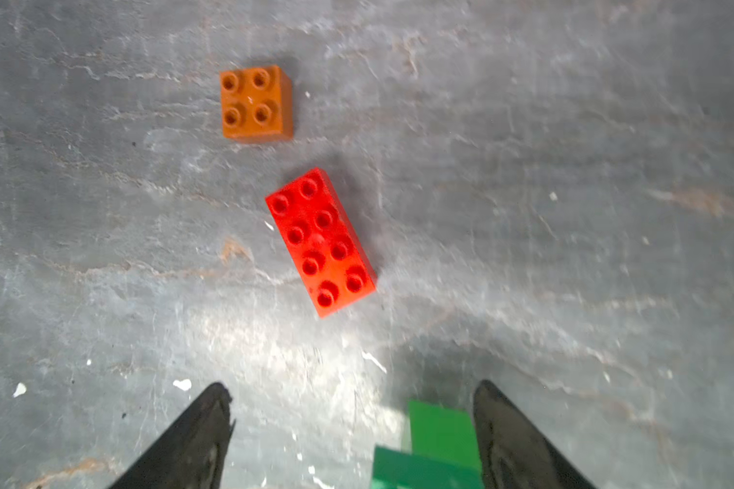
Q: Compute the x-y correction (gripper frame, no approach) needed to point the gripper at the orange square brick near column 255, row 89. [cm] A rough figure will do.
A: It's 5 cm to the left and 7 cm up in the gripper's frame.
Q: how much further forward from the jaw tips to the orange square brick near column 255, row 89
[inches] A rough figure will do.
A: About 4 in.
